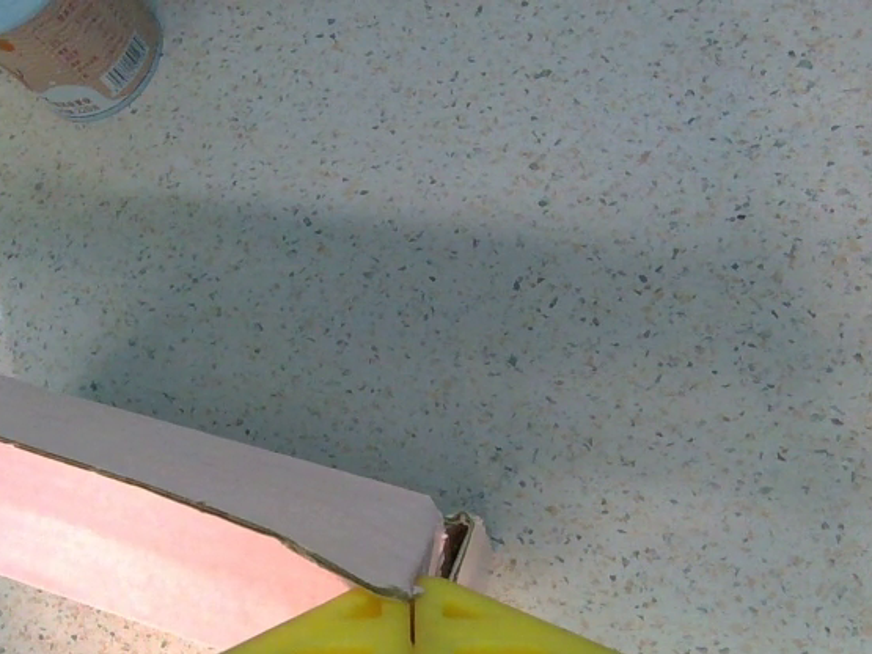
**Question:** Which way, and how far, should the hand shift sideways to be centered on the can located at column 84, row 54?
**Answer:** 151mm to the left

**Question:** Break down the path from the hand to the box located at column 206, row 538 into its three gripper-frame parts.
**Answer:** 31mm to the left, 11mm up, 4mm forward

**Question:** Identify whether the end effector should move up or down in the wrist image to point at the can located at column 84, row 54.
**Answer:** up

**Question:** I need the approach-axis distance from the fingertips to the can located at column 84, row 54.
**Answer:** approximately 250mm

